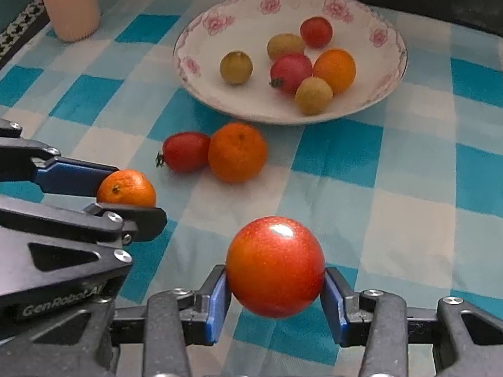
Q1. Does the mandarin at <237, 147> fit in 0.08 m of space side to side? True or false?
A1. True.

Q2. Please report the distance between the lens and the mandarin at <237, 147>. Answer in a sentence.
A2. The z-distance from the camera to the mandarin at <237, 147> is 0.215 m.

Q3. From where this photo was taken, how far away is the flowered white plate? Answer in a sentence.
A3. Looking through the camera, the flowered white plate is about 0.314 m away.

